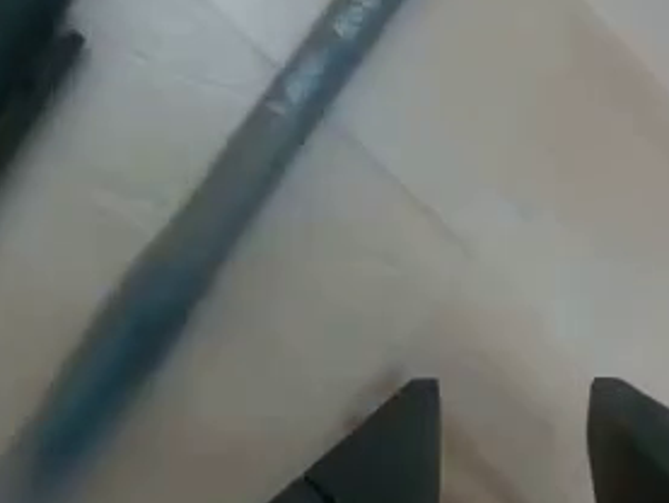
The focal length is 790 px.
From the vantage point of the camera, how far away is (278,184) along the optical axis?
113mm

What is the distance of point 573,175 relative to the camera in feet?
0.400

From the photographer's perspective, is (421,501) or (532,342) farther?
(532,342)

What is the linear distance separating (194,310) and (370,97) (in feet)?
0.130

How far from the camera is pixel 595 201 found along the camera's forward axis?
123 mm

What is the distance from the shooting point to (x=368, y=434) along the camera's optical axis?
0.086 metres

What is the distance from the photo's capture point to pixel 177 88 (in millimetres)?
111

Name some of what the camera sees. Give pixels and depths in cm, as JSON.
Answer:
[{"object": "grey pen", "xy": [247, 199], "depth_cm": 11.2}]

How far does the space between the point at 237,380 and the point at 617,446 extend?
0.170ft

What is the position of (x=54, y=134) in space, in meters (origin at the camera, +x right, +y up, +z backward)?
(-0.036, 0.015, -0.108)

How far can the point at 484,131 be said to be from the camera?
0.392ft

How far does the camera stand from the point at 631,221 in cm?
12.4

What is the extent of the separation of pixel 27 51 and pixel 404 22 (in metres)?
0.051

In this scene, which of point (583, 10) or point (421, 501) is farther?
point (583, 10)

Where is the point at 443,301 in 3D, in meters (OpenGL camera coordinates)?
(0.017, -0.007, -0.117)

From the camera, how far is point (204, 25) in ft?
0.369
